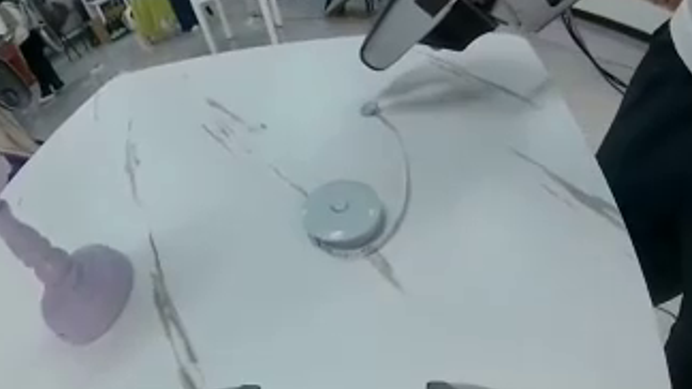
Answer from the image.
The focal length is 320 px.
The tape measure is approximately 56mm in width.
The range from the camera to the tape measure is 212mm.
